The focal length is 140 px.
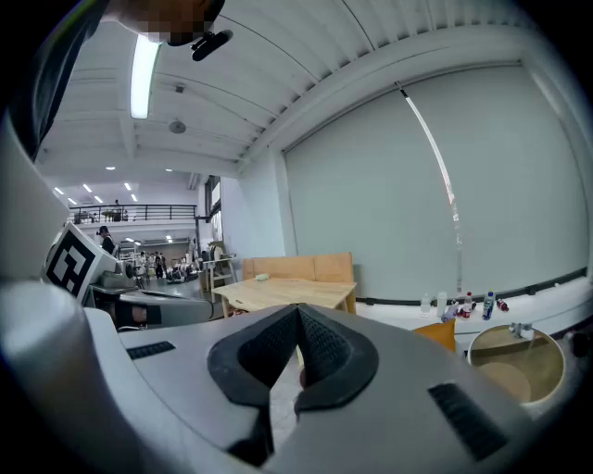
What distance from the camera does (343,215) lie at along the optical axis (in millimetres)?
1447

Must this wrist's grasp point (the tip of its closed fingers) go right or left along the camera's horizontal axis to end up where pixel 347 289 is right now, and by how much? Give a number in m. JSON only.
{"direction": "right", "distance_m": 0.400}

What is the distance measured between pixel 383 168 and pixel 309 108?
1150mm

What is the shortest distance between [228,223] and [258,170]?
1.643 m

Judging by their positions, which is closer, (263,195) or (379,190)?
(379,190)

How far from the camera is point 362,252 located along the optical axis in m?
1.324

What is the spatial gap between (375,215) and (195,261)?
20.446 ft

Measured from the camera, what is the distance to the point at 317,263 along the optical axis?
143.4cm

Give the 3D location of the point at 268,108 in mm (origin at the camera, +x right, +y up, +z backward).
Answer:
(-405, 1743, -1507)

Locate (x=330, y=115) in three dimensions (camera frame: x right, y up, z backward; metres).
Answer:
(0.408, 1.510, -1.408)

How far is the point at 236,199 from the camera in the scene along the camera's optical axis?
279.7 cm

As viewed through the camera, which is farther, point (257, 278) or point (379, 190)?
point (257, 278)

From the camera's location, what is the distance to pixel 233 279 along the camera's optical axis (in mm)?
2484

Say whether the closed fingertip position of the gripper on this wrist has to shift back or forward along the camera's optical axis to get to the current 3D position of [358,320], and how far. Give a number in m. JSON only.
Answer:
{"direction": "back", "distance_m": 0.030}

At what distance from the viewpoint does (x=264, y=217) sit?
2093mm

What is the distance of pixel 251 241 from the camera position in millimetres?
2401

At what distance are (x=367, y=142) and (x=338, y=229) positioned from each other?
3.209ft

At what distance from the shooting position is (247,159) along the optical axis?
228.2 centimetres

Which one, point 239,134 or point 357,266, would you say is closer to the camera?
point 357,266

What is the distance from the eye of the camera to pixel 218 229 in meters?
4.959

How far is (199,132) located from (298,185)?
178.5 cm

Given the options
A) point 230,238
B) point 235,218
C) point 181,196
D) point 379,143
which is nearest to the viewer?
point 379,143

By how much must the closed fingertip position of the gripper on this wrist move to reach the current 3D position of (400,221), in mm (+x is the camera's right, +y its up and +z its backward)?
(914, 175, -962)

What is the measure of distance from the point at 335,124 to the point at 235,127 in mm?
1479

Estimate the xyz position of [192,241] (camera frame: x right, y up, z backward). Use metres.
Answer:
(-5.051, -0.268, -5.773)

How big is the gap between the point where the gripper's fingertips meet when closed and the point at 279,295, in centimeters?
110.5

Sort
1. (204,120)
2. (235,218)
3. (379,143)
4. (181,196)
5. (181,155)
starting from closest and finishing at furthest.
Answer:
(379,143)
(204,120)
(181,155)
(235,218)
(181,196)
